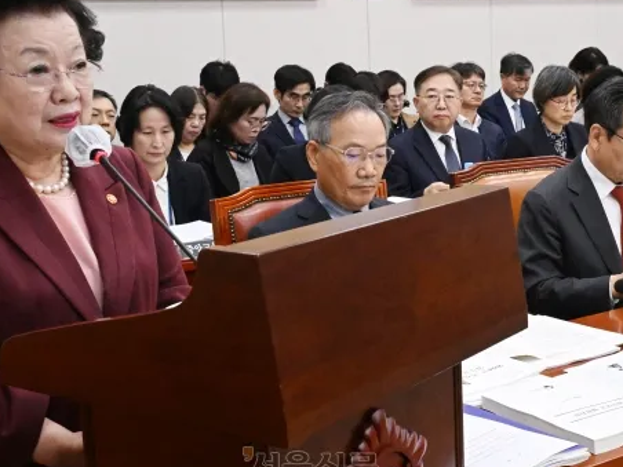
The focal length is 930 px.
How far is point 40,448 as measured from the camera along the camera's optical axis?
3.69 feet

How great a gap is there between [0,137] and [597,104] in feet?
5.99

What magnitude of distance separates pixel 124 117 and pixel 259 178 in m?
0.97

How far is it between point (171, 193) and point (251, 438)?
3.18 meters

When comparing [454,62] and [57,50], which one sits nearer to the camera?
[57,50]

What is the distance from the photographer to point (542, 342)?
1.84 m

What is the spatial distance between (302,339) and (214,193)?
375 centimetres

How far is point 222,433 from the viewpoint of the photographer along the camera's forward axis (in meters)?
0.83

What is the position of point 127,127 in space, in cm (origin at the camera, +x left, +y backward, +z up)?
(75, -380, 44)

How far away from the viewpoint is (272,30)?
20.0ft

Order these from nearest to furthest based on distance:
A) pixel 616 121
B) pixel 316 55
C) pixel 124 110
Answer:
pixel 616 121, pixel 124 110, pixel 316 55

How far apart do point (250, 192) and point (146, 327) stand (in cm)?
180

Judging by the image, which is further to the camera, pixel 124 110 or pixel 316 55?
pixel 316 55

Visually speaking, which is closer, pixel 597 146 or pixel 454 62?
pixel 597 146

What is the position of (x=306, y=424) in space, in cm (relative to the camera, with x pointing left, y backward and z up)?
(0, -76, -16)

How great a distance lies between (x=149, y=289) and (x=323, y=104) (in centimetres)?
134

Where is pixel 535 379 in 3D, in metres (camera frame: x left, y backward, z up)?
(-0.39, -1.61, -0.25)

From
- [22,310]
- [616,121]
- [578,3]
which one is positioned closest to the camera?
[22,310]

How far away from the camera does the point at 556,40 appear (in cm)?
738

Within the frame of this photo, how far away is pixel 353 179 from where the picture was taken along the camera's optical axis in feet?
7.88

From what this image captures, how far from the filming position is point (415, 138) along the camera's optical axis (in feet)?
14.3

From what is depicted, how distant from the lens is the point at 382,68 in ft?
21.7

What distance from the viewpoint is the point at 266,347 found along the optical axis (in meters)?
0.73
